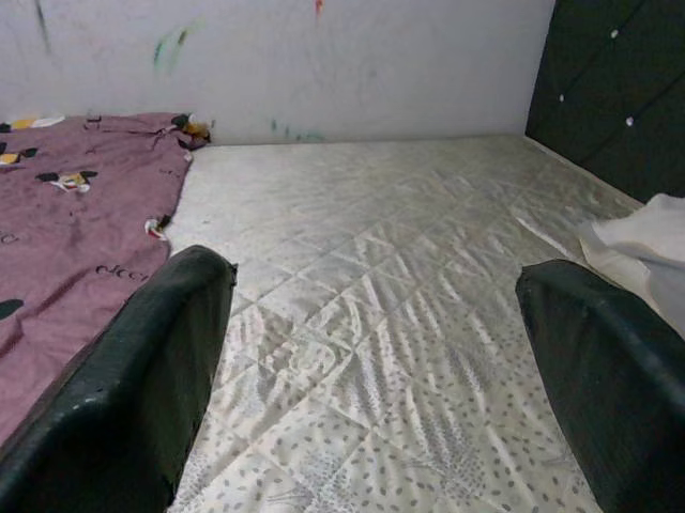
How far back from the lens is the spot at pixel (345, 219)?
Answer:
0.954 metres.
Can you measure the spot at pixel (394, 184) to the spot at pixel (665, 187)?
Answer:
0.606 metres.
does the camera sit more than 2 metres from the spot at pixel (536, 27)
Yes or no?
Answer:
No.
